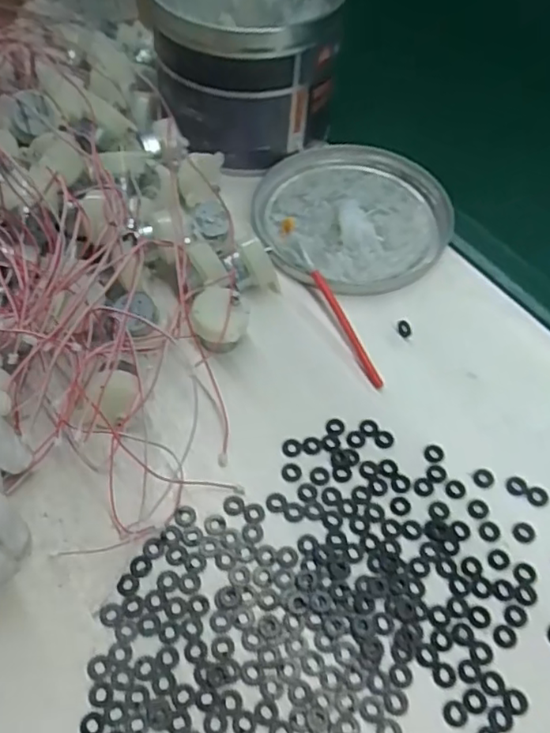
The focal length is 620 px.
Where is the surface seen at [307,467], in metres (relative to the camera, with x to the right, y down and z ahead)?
(0.016, 0.054, 0.322)

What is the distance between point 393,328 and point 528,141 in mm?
918

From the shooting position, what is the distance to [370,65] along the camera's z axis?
91.1cm

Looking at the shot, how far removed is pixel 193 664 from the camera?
0.869ft

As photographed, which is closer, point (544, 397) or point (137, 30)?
point (544, 397)

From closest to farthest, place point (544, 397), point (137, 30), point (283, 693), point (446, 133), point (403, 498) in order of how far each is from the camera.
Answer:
point (283, 693) < point (403, 498) < point (544, 397) < point (137, 30) < point (446, 133)

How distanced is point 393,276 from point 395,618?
0.701ft

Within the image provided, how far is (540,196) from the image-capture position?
1.204m

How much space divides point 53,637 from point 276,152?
0.337 meters

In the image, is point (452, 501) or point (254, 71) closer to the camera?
point (452, 501)

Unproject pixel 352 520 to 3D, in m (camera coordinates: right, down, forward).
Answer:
(0.038, 0.078, 0.309)

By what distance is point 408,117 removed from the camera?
3.598ft

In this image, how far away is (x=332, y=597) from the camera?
0.931 ft

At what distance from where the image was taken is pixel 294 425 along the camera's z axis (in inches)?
13.18

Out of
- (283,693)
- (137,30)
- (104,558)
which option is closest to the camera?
(283,693)

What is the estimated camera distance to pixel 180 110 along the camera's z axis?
0.424 meters

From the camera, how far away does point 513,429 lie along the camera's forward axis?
0.341m

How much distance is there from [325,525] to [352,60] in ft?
2.482

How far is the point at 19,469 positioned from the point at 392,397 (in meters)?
0.204

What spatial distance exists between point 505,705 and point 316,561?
3.90 inches

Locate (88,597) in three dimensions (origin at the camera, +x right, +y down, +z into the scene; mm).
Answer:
(-87, 107, 277)

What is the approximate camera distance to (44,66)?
0.396m
